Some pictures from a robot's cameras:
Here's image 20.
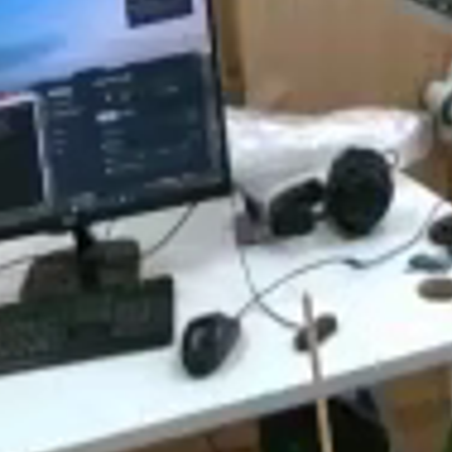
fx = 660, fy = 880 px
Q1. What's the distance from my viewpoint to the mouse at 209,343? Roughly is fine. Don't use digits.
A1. eighty-four centimetres

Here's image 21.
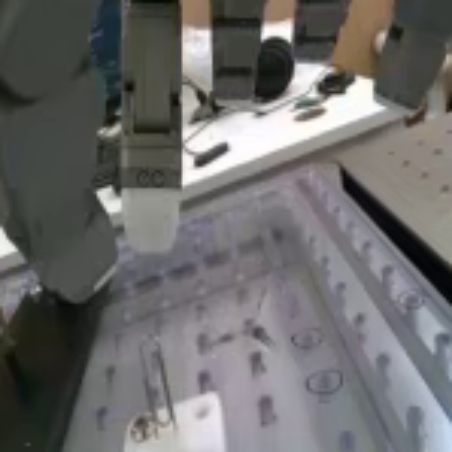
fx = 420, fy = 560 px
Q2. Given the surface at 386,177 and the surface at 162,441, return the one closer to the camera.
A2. the surface at 162,441

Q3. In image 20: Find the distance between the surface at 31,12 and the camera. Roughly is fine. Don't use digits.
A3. one hundred three centimetres

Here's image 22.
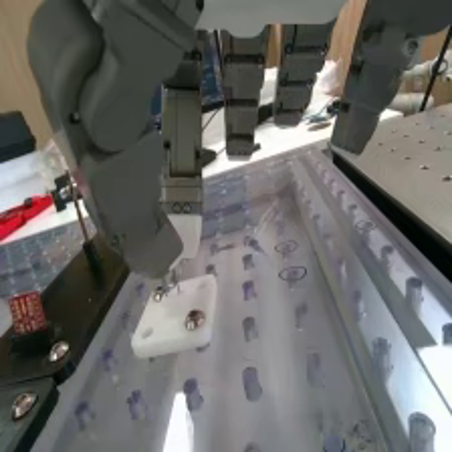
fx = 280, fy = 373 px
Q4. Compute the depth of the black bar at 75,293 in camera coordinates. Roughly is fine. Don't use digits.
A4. nineteen centimetres

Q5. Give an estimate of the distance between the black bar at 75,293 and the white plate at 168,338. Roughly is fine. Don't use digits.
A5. ten centimetres

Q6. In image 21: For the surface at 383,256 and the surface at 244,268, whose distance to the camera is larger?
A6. the surface at 244,268

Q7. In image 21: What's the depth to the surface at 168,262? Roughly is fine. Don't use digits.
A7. thirty centimetres

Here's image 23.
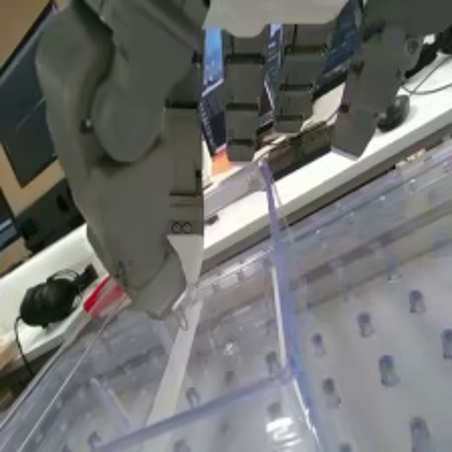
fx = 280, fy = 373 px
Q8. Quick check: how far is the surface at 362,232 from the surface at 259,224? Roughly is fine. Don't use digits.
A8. thirty-five centimetres

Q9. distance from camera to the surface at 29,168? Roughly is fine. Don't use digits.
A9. one hundred seventeen centimetres

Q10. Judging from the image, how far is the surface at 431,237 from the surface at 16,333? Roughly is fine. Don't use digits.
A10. eighty-four centimetres

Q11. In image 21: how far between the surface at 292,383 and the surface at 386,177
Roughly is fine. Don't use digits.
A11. seventeen centimetres

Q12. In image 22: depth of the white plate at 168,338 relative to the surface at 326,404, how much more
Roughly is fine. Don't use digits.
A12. four centimetres

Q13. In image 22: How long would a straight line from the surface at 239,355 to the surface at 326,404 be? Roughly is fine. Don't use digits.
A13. four centimetres

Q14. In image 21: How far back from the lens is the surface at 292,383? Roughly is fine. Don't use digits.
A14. eighteen centimetres

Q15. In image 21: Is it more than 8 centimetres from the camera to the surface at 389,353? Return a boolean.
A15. true

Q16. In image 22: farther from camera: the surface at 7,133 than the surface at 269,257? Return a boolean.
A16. true

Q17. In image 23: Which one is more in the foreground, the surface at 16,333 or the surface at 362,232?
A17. the surface at 362,232

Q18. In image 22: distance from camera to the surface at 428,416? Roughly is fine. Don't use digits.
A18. eight centimetres

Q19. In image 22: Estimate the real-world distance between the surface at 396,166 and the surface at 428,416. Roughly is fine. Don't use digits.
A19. eighteen centimetres

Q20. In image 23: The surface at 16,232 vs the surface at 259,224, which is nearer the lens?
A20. the surface at 259,224

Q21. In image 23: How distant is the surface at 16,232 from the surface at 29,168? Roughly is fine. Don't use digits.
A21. twenty-four centimetres

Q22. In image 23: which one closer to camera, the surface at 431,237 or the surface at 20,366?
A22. the surface at 431,237

